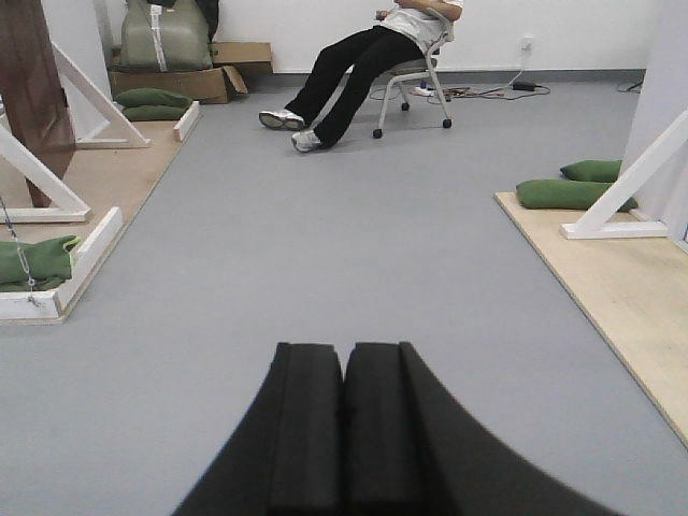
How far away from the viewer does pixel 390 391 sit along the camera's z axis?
115 millimetres

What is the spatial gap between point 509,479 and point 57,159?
113.84 inches

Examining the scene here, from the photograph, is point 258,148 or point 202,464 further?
point 258,148

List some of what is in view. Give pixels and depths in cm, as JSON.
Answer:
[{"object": "brown door", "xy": [23, 92], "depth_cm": 222.2}]

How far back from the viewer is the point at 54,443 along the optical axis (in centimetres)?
120.1

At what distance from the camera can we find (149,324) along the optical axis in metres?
1.59

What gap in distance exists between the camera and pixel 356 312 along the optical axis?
1635mm

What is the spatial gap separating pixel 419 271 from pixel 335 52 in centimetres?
191.4

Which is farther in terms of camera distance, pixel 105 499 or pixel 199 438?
pixel 199 438

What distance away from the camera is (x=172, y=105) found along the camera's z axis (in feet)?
11.21

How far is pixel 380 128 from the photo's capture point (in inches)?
125.14

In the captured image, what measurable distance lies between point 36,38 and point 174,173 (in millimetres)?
827

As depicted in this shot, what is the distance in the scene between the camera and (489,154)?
2.93 meters

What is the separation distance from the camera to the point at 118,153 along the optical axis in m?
2.90

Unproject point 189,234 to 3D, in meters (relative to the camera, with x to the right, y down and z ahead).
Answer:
(-0.593, -0.028, 2.084)

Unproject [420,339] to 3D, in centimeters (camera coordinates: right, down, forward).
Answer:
(22.4, 27.6, 151.6)

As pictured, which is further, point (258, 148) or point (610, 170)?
point (258, 148)

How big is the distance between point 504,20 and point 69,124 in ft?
10.68
